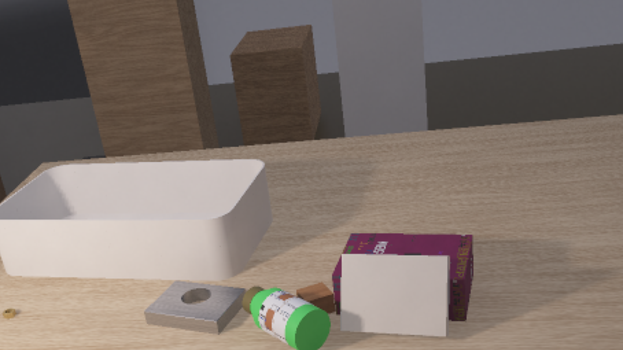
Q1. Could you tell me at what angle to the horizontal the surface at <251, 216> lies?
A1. ~90 deg.

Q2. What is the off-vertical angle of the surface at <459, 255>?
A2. ~90 deg.

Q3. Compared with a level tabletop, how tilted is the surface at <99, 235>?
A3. ~90 deg.

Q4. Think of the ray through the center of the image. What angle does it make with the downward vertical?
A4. ~68 deg.

